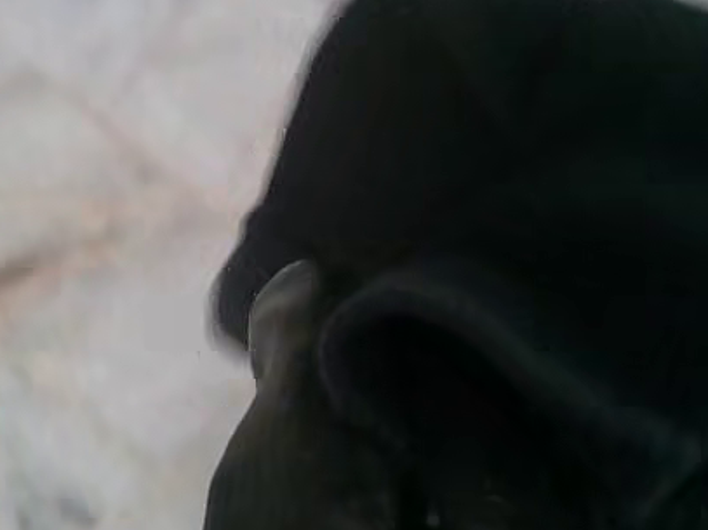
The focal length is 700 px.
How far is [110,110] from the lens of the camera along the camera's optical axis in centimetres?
73.5

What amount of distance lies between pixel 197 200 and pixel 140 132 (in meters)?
0.100

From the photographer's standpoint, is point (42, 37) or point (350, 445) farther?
point (42, 37)

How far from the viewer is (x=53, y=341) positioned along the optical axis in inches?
26.57

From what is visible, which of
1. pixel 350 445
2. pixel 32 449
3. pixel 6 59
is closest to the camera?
pixel 350 445

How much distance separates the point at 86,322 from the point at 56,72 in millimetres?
280

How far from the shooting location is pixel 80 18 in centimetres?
75.9

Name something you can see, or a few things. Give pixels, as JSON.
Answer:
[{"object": "cloth", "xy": [590, 198]}]

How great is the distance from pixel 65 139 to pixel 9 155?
60 millimetres

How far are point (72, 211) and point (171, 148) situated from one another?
120 mm

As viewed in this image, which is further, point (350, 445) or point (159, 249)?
point (159, 249)

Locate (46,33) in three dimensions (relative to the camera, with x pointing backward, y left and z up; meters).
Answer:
(-0.753, 0.339, 0.255)

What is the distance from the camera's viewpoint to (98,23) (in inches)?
29.85

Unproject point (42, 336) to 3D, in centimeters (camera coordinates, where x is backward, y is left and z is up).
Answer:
(-67.5, 30.8, -7.1)

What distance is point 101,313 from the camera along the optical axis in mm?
681

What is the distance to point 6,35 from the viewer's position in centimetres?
75.2

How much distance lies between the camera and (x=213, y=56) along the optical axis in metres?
0.758

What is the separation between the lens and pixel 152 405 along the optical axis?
674 mm
